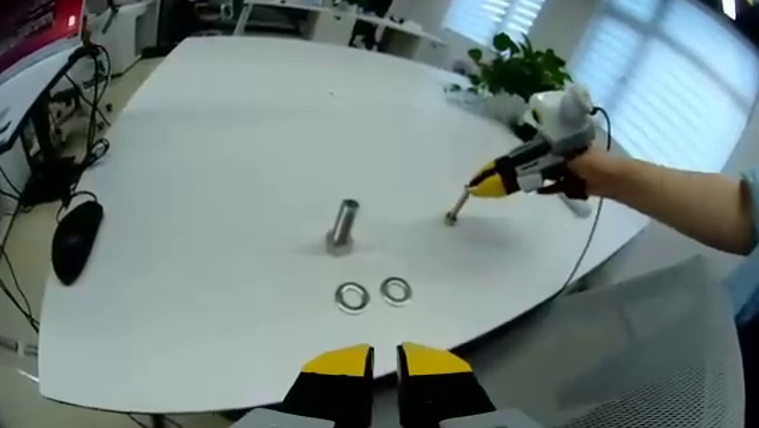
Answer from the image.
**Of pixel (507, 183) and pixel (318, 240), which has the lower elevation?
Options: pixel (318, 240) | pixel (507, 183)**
pixel (318, 240)

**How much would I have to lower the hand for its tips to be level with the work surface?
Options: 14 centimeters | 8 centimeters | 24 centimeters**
14 centimeters

